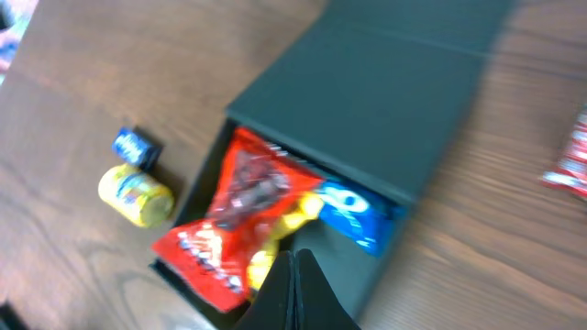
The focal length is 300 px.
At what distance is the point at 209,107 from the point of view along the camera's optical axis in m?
0.42

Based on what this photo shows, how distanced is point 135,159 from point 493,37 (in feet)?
1.52

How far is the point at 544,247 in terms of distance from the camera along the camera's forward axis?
0.25 metres

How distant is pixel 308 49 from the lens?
1.109 feet

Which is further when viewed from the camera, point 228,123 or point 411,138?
point 228,123

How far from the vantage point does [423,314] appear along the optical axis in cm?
27.4

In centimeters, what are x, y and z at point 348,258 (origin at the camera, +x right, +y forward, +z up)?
(5.9, 30.8, -9.8)

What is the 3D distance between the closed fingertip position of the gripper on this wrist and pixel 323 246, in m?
0.23

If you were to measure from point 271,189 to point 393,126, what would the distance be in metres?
0.12

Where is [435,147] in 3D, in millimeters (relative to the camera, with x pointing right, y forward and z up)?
(116, 239, 13)

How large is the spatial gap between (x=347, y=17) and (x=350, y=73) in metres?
0.10

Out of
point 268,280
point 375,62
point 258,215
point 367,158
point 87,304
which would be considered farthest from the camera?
point 87,304

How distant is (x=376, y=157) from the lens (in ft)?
0.80

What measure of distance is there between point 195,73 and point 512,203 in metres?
0.42

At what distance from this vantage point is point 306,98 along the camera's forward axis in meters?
0.29

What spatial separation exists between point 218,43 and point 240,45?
0.04m

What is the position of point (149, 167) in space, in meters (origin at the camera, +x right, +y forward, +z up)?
(-0.209, 0.438, -0.006)

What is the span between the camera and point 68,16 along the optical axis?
626 mm

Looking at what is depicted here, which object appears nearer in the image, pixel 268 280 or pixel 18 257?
pixel 268 280

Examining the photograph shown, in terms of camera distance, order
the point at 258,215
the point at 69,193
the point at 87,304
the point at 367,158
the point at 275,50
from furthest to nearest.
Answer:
the point at 69,193 → the point at 87,304 → the point at 275,50 → the point at 258,215 → the point at 367,158

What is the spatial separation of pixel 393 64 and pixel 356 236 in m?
0.18

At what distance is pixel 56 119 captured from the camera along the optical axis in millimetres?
571

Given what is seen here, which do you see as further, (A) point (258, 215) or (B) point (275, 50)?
(B) point (275, 50)

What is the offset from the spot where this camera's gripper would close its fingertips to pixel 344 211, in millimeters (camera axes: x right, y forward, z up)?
(51, 185, -10)

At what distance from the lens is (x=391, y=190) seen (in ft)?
0.75

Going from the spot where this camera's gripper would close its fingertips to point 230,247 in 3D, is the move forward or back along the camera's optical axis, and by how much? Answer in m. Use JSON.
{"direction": "forward", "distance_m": 0.173}

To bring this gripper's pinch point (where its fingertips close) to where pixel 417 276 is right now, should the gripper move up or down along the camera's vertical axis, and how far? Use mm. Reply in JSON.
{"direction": "down", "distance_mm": 73}
